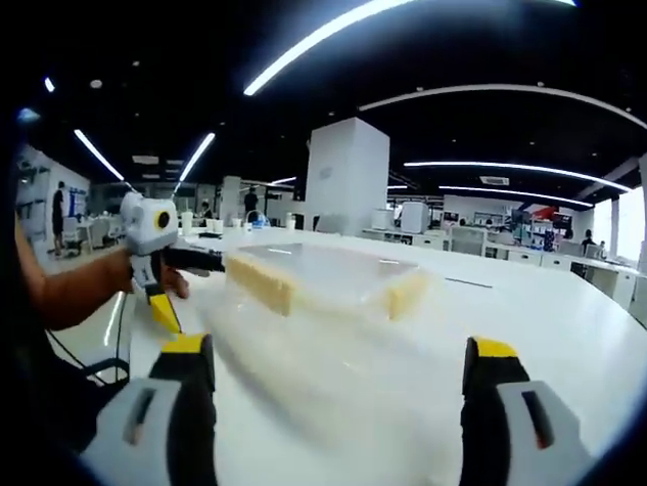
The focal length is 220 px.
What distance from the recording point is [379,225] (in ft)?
9.57

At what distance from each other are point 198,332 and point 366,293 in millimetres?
177

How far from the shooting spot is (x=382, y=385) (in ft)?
0.43

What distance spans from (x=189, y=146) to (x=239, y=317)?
5.84m

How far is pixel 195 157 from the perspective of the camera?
4.60m

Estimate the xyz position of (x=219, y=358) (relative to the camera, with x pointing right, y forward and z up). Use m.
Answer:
(-0.090, 0.149, -0.097)

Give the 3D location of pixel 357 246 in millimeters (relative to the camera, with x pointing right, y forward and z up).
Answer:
(153, 971, -14)

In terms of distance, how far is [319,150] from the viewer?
11.648 ft

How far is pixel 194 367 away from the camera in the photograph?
0.07 metres

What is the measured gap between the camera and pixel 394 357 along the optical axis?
0.17m

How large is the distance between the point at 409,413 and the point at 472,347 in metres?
0.06

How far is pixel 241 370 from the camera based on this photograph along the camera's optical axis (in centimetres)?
13.9

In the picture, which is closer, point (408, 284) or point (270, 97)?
point (408, 284)

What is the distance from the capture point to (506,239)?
2.05 metres

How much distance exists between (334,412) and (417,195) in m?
5.80

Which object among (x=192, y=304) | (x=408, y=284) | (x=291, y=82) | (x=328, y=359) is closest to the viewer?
(x=408, y=284)

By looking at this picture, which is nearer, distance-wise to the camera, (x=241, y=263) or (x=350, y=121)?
(x=241, y=263)

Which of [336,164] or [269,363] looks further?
[336,164]

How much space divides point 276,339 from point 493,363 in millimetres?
184

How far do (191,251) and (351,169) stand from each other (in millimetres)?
3099

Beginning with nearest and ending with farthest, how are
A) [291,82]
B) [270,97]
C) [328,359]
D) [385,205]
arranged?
[328,359], [291,82], [270,97], [385,205]

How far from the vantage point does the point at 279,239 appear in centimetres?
103.0

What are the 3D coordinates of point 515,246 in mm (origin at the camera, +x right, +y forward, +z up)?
(2339, 1861, -26)
